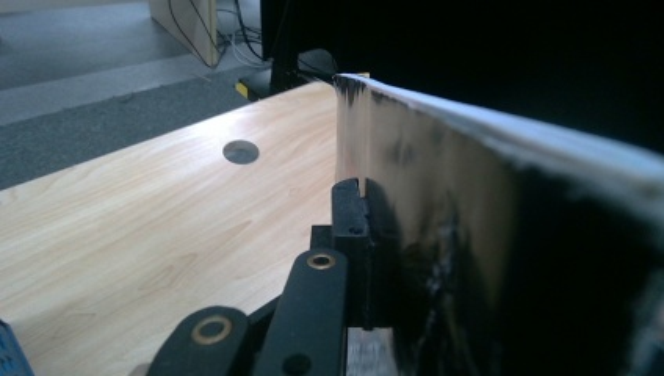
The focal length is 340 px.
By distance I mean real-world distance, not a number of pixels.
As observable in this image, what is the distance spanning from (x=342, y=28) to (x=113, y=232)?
146.1 cm

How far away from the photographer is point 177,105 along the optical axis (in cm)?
143.3

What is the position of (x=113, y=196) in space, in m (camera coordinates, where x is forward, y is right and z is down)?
(0.384, -0.249, 0.011)

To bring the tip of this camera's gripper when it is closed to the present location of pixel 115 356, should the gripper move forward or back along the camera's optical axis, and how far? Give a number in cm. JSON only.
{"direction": "forward", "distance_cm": 17.0}

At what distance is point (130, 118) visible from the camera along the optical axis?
1.318 m

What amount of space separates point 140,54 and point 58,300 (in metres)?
1.651

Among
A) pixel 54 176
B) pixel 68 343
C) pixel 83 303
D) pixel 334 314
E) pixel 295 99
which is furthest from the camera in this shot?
pixel 295 99

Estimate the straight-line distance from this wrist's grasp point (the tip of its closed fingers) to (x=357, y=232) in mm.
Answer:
25

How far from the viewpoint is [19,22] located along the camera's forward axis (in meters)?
1.539

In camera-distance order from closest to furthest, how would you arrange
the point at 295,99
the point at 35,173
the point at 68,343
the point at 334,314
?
the point at 334,314, the point at 68,343, the point at 295,99, the point at 35,173

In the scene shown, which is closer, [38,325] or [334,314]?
[334,314]

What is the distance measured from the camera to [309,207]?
0.440 metres

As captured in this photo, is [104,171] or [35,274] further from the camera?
[104,171]

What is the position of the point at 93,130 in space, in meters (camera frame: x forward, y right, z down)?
(1.227, -0.871, -0.207)

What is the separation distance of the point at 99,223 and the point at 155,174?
0.086 metres

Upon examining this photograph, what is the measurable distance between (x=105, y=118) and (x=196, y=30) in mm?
582

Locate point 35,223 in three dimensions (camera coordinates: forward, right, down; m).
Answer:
(0.342, -0.302, 0.037)

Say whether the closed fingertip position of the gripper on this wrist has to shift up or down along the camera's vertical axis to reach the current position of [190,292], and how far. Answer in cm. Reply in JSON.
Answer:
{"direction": "down", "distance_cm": 9.6}

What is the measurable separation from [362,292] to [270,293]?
0.938 ft

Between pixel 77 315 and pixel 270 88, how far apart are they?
57.28 inches

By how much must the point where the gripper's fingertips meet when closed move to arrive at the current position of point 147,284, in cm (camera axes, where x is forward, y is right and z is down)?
(21.5, -19.0, 8.8)

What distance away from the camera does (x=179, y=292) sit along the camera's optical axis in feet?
1.080

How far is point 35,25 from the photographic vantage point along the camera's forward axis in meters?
1.550

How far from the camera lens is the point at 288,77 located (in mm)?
1616

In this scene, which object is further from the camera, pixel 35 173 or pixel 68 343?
pixel 35 173

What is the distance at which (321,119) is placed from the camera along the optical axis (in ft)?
1.883

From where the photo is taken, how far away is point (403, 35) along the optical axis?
127.7 cm
